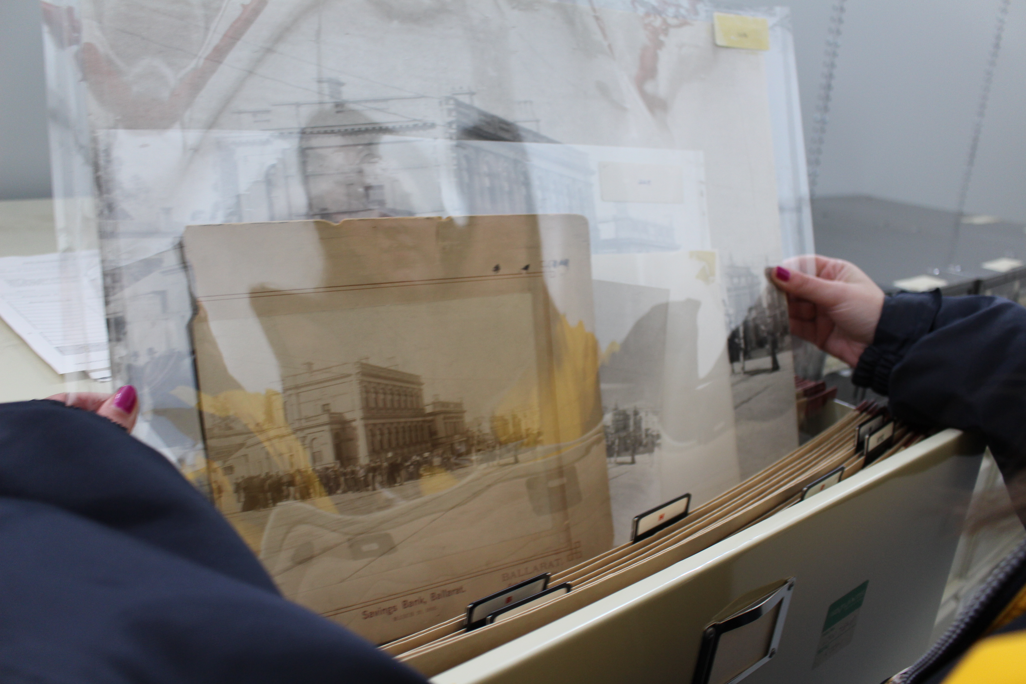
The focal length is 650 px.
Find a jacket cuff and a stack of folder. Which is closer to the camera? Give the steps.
Jacket cuff: at (896, 337), depth ≈ 57.0 cm
Stack of folder: at (661, 546), depth ≈ 40.7 cm
Comparison: 40.7 < 57.0
Closer: stack of folder
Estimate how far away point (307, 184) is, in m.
0.438
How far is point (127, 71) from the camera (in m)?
0.393
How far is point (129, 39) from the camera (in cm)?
39.3
